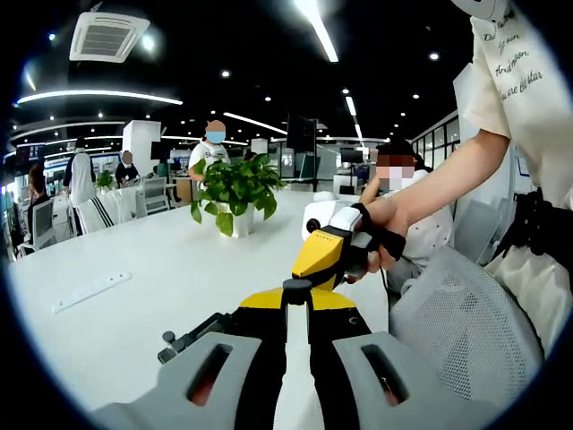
**Question:** Between the spot at (338, 107) and the spot at (218, 210), what's closest to the camera?
**Answer:** The spot at (218, 210)

**Question:** Between the spot at (173, 90) and the spot at (163, 311), what's closest to the camera?
**Answer:** The spot at (163, 311)

**Question:** Between the spot at (194, 269) and the spot at (241, 143), what's closest to the camera?
**Answer:** The spot at (194, 269)

**Question:** Estimate depth: the spot at (243, 227). Round it.
**Answer:** 68 cm

**Question:** What is the Euclidean distance between the spot at (338, 107) and the spot at (163, 311)? Round it.
**Answer:** 579 cm

